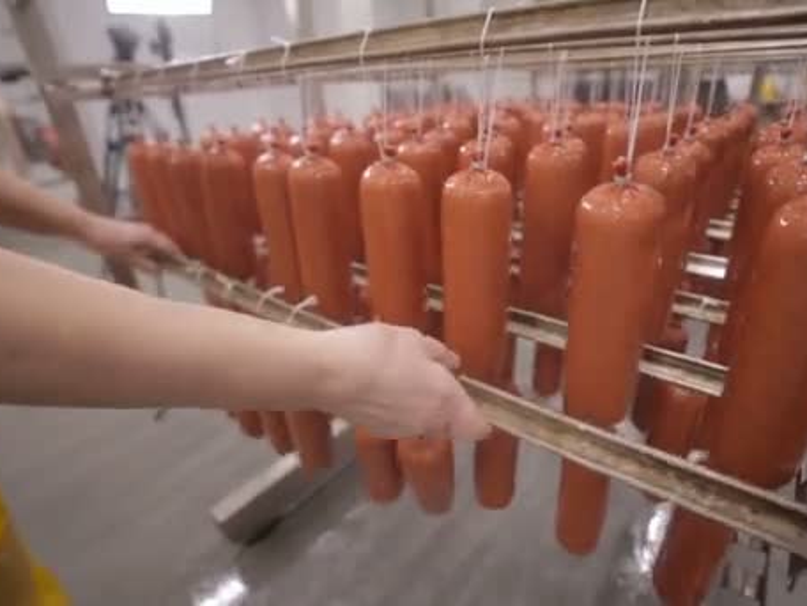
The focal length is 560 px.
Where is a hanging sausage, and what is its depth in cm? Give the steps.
Pixel: (606, 332)
Edges: (574, 551), (623, 162)
Span in the image = √((623 − 574)² + (551 − 162)²) = 392 px
Physical span ≈ 41.4 cm
Distance = focal length × physical span / span in the image = 560 × 41.4 / 392 = 59.1 cm
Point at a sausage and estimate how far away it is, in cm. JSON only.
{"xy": [786, 353], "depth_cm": 50.7}
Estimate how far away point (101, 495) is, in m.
1.509
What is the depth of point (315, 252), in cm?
83.2
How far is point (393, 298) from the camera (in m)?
0.741
